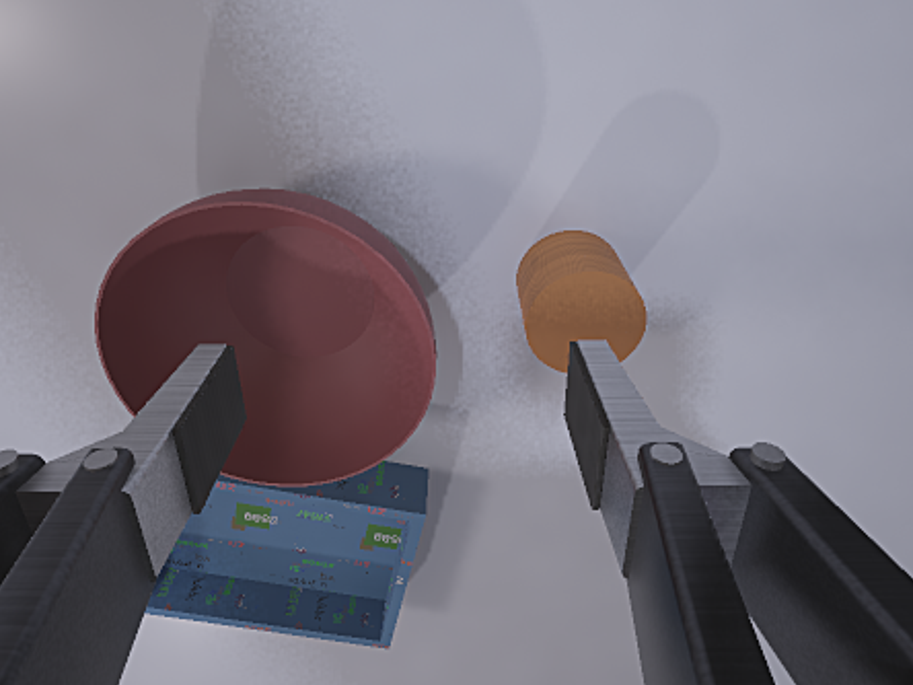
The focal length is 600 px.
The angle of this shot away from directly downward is 33 degrees.
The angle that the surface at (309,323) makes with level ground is 0 degrees.
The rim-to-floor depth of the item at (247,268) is 43 millimeters.
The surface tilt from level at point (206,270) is 40 degrees.
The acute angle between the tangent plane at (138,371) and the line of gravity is 9 degrees.
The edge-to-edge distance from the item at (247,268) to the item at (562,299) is 29 millimeters.
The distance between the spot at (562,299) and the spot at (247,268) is 110 millimeters.
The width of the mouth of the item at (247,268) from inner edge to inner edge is 98 millimeters.
